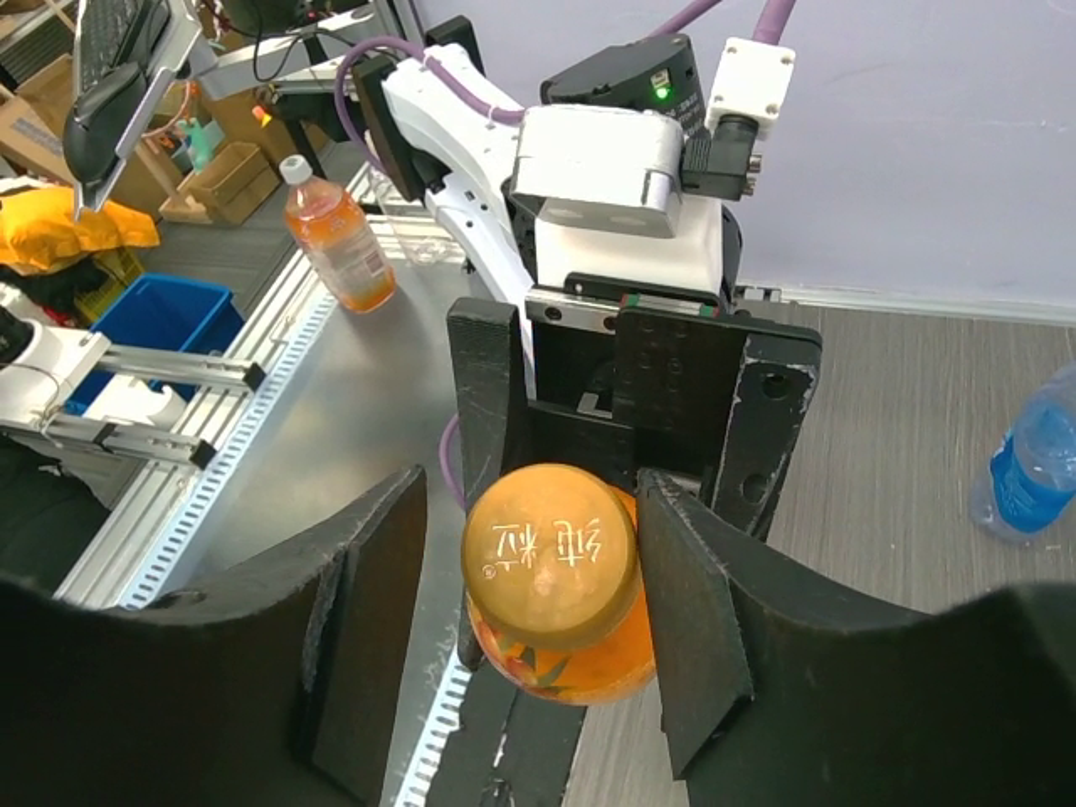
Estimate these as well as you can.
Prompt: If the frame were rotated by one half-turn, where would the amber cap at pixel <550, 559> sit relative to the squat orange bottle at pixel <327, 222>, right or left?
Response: left

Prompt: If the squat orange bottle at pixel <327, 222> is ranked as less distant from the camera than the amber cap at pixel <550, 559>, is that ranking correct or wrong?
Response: wrong

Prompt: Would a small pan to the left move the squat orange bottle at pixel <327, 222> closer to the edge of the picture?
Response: no

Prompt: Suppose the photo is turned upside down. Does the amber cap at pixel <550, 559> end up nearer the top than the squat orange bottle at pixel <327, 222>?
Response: yes

